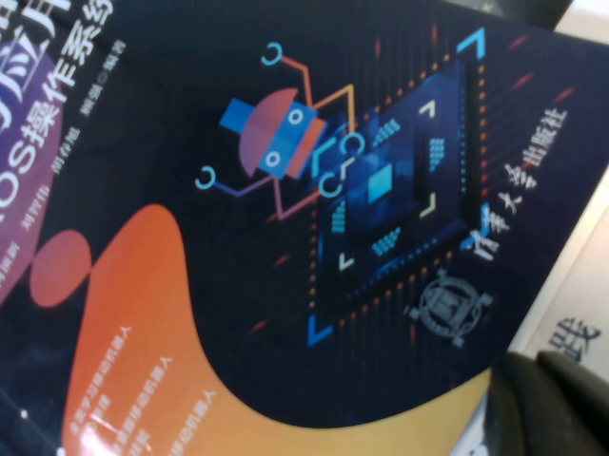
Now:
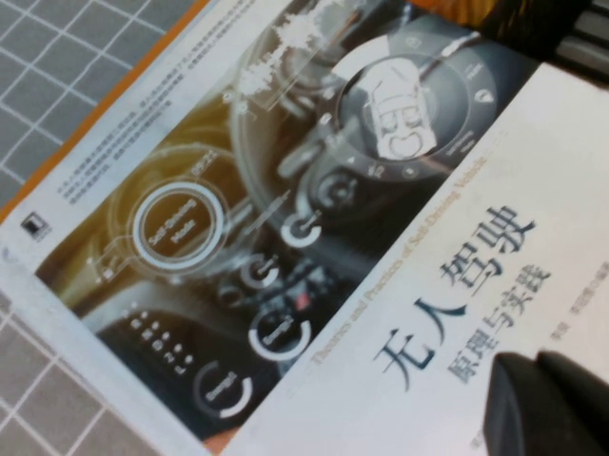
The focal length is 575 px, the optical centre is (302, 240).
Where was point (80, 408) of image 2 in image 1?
out of view
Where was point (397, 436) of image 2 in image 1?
out of view
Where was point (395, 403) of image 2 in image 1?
out of view
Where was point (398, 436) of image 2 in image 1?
out of view
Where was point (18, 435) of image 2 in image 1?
out of view
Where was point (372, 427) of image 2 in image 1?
out of view
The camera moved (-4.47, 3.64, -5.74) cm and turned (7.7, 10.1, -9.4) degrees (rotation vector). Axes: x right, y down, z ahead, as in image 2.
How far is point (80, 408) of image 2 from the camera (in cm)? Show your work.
Match in image 1: out of view, so can't triangulate
Depth by eye ~ 24.4 cm
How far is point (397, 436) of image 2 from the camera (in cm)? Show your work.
Match in image 1: out of view, so can't triangulate
Depth by eye ~ 18.5 cm
